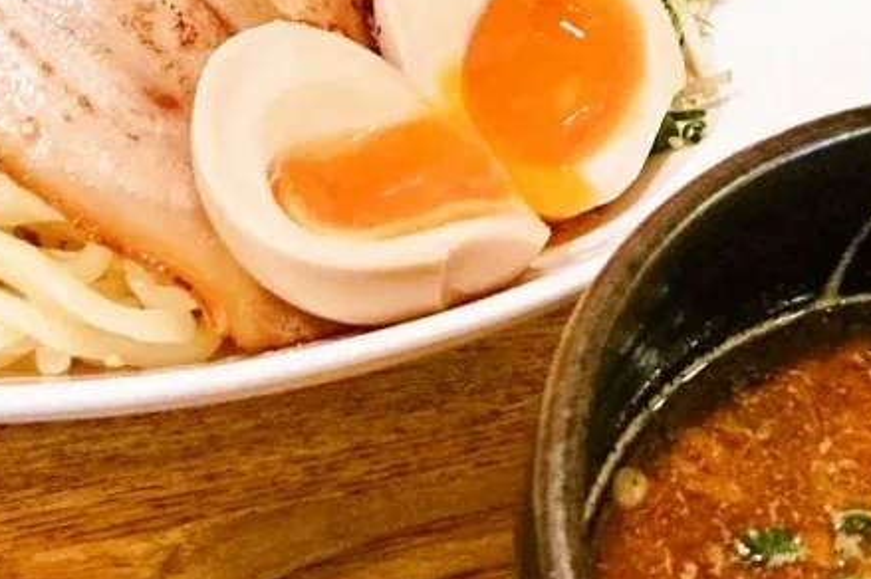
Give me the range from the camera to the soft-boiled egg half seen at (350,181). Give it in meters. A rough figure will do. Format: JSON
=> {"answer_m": 0.33}
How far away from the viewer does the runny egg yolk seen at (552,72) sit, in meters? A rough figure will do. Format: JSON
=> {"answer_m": 0.35}
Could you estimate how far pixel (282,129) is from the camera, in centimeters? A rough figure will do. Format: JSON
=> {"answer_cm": 33}
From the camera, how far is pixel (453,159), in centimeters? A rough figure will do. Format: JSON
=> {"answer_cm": 33}
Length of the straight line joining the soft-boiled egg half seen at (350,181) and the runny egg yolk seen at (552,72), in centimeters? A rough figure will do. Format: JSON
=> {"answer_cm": 4}
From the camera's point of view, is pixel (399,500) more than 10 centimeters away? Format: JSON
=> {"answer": true}
